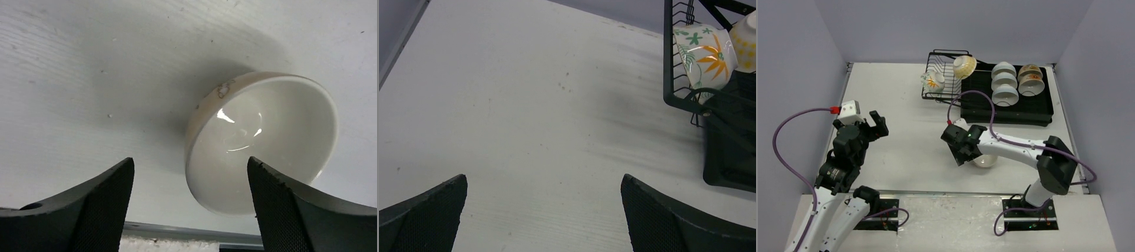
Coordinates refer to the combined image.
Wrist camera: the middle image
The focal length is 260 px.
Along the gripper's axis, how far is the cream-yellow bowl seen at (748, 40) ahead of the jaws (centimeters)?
Around 30.8 cm forward.

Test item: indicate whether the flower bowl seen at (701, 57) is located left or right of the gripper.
Right, I think.

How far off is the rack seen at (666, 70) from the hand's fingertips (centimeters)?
28.0 cm, roughly.

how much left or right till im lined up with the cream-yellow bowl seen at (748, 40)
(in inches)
Probably 12.3 in right.

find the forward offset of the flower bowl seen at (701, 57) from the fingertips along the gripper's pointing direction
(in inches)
Roughly 8.2 in ahead of the tips.

